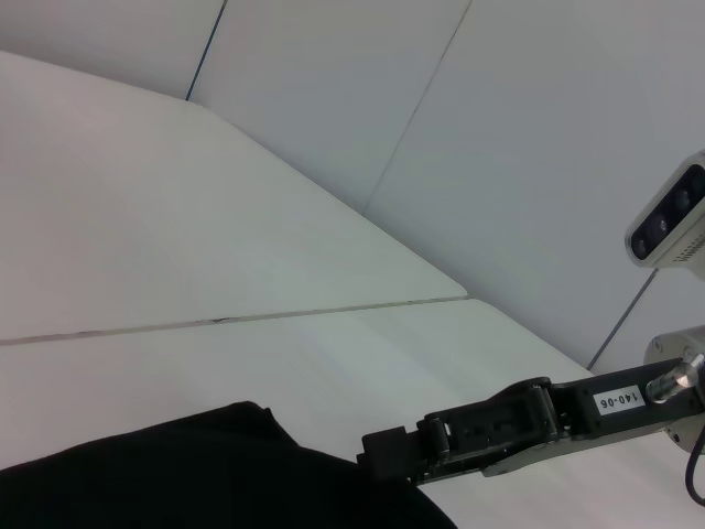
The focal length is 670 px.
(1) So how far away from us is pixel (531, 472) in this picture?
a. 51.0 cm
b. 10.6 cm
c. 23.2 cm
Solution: a
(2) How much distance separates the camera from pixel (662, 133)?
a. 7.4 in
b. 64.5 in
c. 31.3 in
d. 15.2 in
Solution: c
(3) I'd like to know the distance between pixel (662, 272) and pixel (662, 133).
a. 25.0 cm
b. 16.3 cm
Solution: b
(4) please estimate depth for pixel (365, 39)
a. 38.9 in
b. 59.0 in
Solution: a
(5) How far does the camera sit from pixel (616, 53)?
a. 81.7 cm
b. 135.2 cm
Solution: a
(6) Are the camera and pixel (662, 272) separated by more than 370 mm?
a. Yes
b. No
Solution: a
